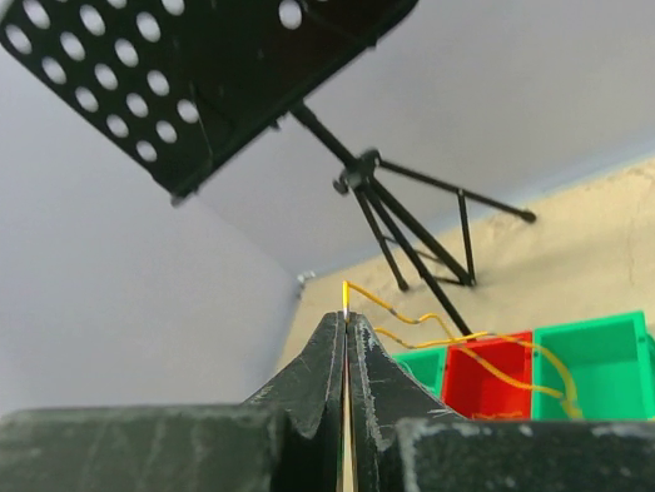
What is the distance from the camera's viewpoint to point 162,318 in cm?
99.6

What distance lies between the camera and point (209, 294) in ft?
3.567

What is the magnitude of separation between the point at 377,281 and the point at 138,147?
535 millimetres

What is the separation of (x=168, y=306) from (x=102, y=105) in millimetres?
509

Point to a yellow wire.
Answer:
[410,321]

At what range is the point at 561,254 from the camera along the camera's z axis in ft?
2.323

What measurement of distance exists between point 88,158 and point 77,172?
0.039 m

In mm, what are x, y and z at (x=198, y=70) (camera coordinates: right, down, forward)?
(-141, -192, 554)

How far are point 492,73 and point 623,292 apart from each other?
0.359 meters

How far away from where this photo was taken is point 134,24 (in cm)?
53.2

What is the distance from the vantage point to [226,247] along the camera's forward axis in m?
1.154

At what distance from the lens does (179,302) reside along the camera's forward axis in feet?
3.387

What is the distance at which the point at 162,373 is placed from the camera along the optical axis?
0.960 metres

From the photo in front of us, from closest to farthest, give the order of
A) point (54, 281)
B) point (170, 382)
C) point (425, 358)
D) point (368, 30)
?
point (368, 30) → point (425, 358) → point (54, 281) → point (170, 382)

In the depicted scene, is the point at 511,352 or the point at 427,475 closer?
the point at 427,475

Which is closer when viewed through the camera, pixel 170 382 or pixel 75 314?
pixel 75 314

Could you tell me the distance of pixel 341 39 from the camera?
50.2cm

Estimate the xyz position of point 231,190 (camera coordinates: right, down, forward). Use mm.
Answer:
(-209, -119, 1092)
